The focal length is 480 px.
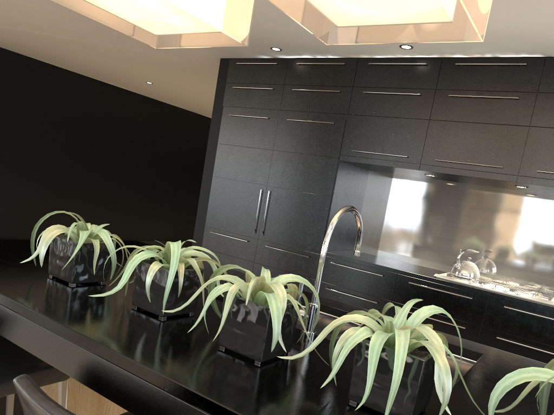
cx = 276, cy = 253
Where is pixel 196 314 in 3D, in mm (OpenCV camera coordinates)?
(-255, 194, 1515)

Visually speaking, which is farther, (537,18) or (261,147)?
(261,147)

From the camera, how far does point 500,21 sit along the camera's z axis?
290 cm

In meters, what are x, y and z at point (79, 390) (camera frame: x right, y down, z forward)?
(-0.88, 0.62, 2.13)

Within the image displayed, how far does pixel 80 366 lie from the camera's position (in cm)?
117

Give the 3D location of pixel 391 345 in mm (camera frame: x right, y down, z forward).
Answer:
(250, 201, 1043)

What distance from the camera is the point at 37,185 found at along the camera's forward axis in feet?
23.5

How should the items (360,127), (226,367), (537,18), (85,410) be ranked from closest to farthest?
(226,367)
(85,410)
(537,18)
(360,127)

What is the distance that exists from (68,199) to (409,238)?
5.59 meters

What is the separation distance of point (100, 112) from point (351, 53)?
5.16 meters

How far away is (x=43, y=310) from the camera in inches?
50.9

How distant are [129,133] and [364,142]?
5531mm

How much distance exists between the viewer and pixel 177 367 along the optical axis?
1071 mm

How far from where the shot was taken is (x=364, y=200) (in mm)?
4806

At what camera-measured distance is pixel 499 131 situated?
3.49 m

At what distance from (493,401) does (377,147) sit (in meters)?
3.35

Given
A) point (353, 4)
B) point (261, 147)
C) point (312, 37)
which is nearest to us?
point (353, 4)

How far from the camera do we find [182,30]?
1960 millimetres

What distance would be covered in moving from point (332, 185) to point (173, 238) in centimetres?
612

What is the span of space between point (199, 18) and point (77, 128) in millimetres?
6592

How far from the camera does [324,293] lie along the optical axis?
14.1ft

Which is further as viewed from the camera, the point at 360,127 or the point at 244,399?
the point at 360,127
